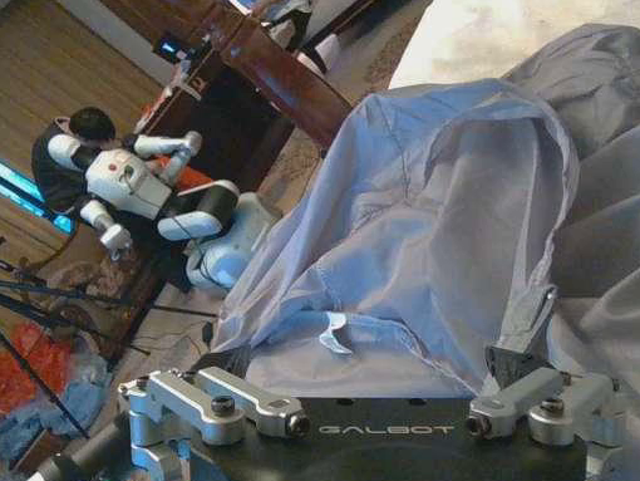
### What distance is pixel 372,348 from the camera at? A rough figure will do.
0.4 meters

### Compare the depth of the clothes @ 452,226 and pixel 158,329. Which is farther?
pixel 158,329

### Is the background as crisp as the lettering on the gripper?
No, the background looks softer and less detailed than the lettering.

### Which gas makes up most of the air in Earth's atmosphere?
Nitrogen makes up most of Earth's air, at about 78 percent.

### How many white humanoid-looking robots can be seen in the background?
There is one white robot in the background.

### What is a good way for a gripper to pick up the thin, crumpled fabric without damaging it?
Pinch an edge gently, without yanking

